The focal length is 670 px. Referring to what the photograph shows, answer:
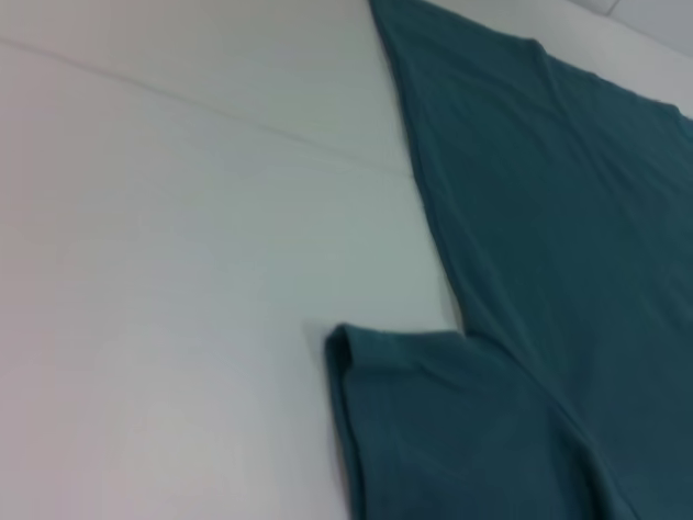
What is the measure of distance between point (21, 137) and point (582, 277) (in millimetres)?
294

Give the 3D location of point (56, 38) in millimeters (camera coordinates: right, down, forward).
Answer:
(-140, -107, 326)

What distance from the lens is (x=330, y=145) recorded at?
0.371m

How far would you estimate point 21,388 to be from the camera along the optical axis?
193mm

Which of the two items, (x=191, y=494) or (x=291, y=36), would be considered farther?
(x=291, y=36)

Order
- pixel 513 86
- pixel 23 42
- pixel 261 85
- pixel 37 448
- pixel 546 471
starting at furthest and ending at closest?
pixel 513 86, pixel 261 85, pixel 23 42, pixel 546 471, pixel 37 448

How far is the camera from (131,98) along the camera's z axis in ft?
1.046

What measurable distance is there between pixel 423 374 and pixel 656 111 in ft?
1.830

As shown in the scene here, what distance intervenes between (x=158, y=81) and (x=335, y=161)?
0.324 ft

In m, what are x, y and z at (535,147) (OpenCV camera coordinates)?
(0.138, -0.082, 0.493)

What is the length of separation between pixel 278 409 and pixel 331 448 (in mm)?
22

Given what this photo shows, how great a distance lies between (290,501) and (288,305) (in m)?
0.083

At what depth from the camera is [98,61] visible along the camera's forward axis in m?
0.328

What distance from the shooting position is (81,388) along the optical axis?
7.93 inches

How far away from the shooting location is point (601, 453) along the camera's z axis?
0.280m

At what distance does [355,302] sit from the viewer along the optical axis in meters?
0.286

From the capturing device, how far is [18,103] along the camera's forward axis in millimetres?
280

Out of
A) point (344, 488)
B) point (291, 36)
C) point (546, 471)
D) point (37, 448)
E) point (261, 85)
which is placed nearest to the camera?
point (37, 448)

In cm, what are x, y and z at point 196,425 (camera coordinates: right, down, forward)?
(-4.7, 5.2, 21.0)

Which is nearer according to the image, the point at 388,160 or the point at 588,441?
the point at 588,441

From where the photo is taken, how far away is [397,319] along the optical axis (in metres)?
0.289

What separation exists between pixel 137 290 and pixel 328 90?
8.80 inches

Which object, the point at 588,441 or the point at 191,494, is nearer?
the point at 191,494
